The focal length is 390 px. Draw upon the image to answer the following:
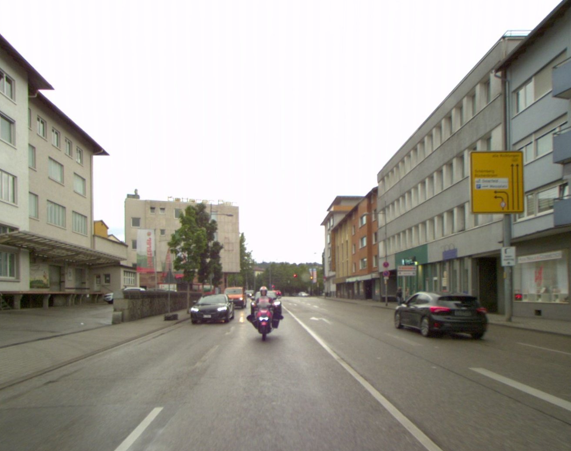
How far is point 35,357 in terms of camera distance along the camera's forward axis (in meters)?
9.34

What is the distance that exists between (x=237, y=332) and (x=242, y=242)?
64906 millimetres

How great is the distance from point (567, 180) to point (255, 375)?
1742 cm

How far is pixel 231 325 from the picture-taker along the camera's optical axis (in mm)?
17909

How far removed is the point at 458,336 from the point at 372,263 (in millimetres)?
38679

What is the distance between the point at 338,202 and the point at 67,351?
7395 centimetres

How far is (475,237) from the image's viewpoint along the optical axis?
24.6m

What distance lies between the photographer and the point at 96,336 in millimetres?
13872

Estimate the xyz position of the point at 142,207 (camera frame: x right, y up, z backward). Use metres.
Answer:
(-21.80, 2.44, -60.42)

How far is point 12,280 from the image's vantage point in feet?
88.5

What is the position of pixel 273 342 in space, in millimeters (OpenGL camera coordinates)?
(-390, -3627, -11840)

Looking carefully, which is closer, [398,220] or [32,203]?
[32,203]

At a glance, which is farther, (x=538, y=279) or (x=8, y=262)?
(x=8, y=262)

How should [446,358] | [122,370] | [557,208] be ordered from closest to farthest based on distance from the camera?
1. [122,370]
2. [446,358]
3. [557,208]

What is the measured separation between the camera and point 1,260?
27.1 meters

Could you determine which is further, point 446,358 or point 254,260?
point 254,260

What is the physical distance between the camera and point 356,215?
5816 cm

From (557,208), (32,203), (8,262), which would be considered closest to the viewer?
(557,208)

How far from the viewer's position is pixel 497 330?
34.9ft

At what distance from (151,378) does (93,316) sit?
16.0 m

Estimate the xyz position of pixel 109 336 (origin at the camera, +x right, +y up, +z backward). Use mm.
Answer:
(-6500, -4081, -13884)

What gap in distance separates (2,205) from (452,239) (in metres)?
30.9

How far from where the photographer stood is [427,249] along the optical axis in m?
31.8
